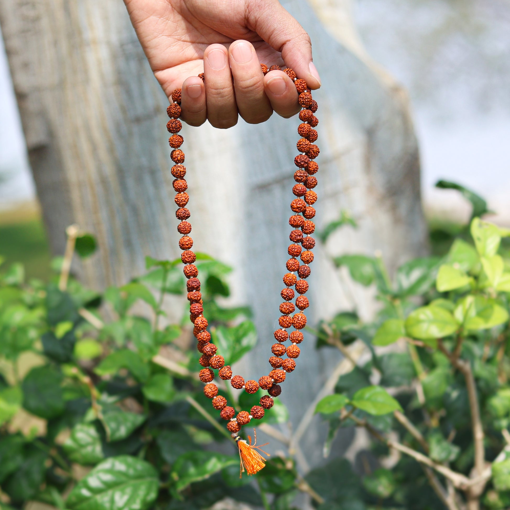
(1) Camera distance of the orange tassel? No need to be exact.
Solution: around 42cm
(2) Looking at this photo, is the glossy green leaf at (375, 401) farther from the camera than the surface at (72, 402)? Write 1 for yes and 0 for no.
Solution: 0
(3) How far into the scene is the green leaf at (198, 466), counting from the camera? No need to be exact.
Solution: around 48cm
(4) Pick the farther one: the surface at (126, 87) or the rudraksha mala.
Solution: the surface at (126, 87)
